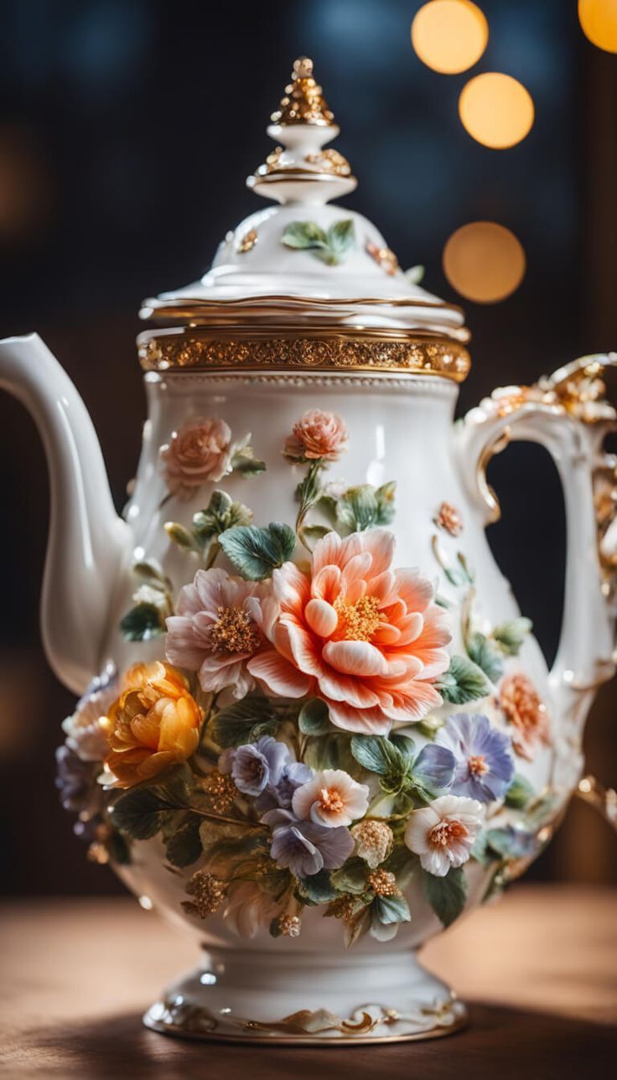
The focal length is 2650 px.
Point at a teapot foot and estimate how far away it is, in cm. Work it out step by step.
Position in the image: (306, 1001)
Opposite edges: (157, 1001), (464, 1008)
Span in pixels = √((464 - 157)² + (1008 - 1001)²) = 307 px
True span ≈ 7.9 cm
Distance = focal length × true span / span in pixels = 2650 × 7.9 / 307 = 68.2 cm
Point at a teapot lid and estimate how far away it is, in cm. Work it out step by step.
Position in the image: (305, 271)
Opposite edges: (246, 180), (382, 368)
Span in pixels = √((382 - 246)² + (368 - 180)²) = 232 px
True span ≈ 6.1 cm
Distance = focal length × true span / span in pixels = 2650 × 6.1 / 232 = 69.7 cm
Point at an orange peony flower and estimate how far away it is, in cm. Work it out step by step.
Position in the image: (357, 635)
Opposite edges: (316, 544), (404, 722)
Span in pixels = √((404 - 316)² + (722 - 544)²) = 199 px
True span ≈ 4.9 cm
Distance = focal length × true span / span in pixels = 2650 × 4.9 / 199 = 65.3 cm
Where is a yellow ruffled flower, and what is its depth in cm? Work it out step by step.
Position in the image: (152, 724)
Opposite edges: (129, 786), (171, 667)
Span in pixels = √((171 - 129)² + (786 - 667)²) = 126 px
True span ≈ 3.2 cm
Distance = focal length × true span / span in pixels = 2650 × 3.2 / 126 = 67.3 cm
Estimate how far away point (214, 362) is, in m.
0.682
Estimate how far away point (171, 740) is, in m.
0.656
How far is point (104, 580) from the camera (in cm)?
69.8
